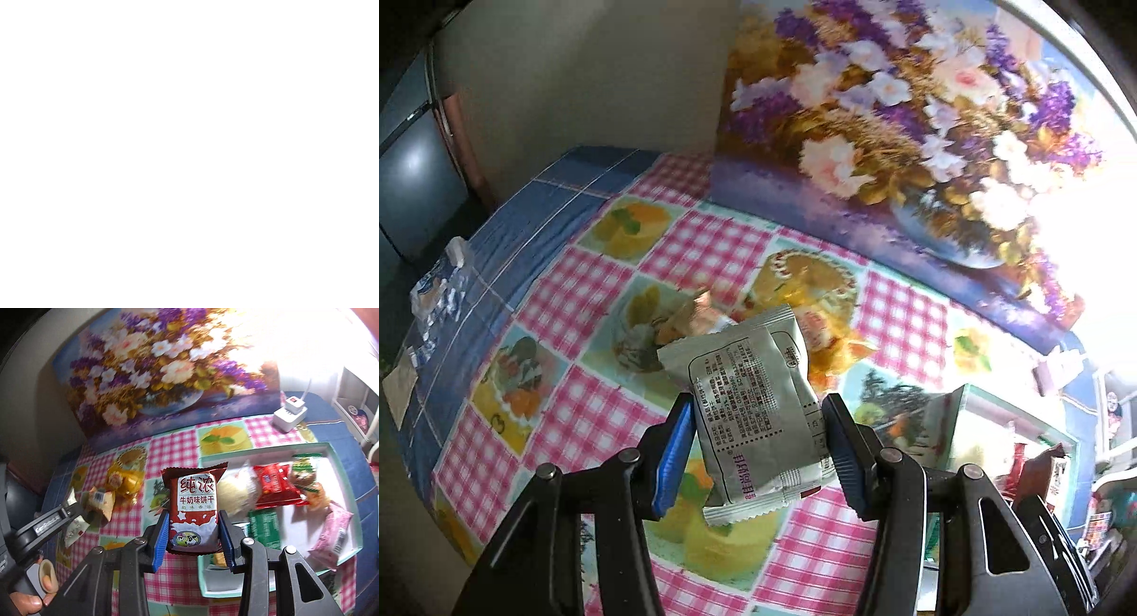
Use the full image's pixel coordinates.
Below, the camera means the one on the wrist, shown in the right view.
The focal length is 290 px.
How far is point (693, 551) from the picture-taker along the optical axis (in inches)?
6.99

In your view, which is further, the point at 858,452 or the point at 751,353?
the point at 751,353

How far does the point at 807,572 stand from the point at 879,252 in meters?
0.351

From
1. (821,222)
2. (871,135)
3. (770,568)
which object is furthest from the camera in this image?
(821,222)

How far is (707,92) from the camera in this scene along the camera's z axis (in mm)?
343

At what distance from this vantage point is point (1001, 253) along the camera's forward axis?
0.832 ft

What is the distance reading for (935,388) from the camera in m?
0.262

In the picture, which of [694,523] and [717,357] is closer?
[717,357]

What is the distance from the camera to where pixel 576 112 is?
41.6 cm

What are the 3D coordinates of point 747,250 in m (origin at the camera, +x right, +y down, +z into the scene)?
(-0.011, -0.088, 0.333)

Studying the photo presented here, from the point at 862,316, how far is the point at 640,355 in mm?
231

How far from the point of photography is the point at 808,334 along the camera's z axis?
233mm

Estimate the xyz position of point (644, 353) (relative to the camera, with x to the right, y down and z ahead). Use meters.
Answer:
(-0.107, 0.027, 0.261)

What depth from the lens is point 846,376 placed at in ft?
0.867

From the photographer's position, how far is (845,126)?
0.249 meters

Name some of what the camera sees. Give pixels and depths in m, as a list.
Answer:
- silver-grey snack packet [754,374]: 0.112 m
- orange packet [701,318]: 0.239 m
- checked tablecloth [706,247]: 0.331 m
- yellow wrapped snack [824,331]: 0.233 m

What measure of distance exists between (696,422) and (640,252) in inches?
10.73

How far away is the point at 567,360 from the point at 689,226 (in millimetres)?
217
